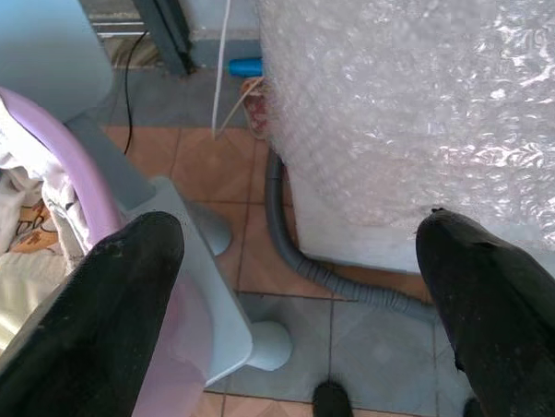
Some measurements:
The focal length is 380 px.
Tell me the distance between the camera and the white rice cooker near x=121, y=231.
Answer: I don't see the white rice cooker anywhere in the frame.
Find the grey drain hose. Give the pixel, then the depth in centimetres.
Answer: x=278, y=226, 76.7 centimetres
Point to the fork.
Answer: I can't find the fork in this picture.
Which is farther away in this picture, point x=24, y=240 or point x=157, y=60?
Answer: Point x=157, y=60 is more distant.
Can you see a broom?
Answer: No.
